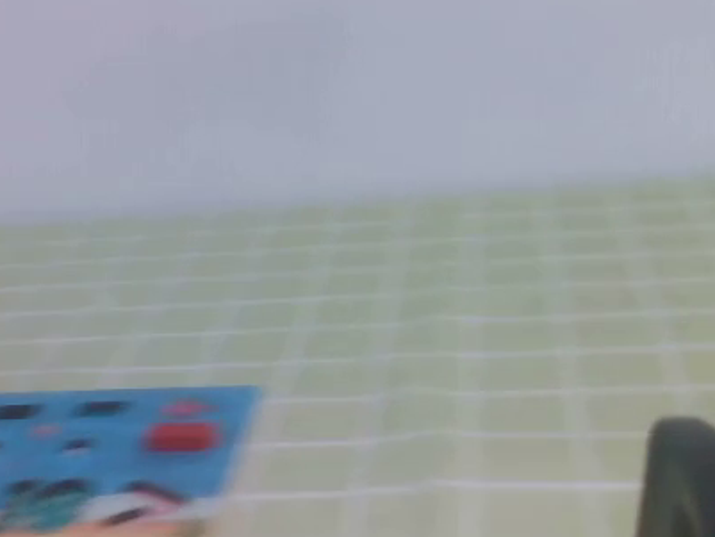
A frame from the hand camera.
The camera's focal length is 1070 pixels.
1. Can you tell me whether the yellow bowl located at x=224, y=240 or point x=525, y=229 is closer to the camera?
yellow bowl not found
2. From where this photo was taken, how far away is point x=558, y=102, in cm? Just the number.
75.0
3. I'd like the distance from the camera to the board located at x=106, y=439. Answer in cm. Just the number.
50.6
